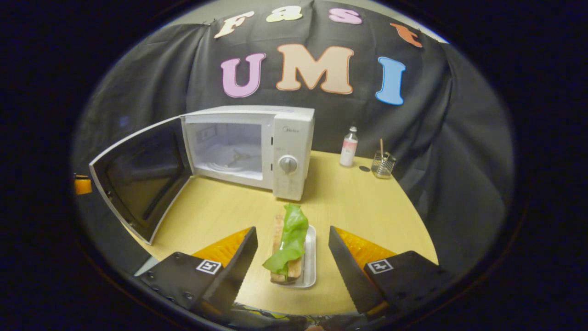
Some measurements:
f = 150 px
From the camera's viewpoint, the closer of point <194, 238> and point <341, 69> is point <194, 238>.
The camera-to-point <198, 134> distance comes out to 0.422 m.
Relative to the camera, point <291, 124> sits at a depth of 0.302 m.
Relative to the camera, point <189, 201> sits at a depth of 0.361 m.
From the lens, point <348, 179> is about 0.552 m away.
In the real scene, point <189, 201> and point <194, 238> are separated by 0.155 m, point to point.
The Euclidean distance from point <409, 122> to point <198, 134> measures 0.955 m.
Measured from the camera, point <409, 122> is 0.552 m away.
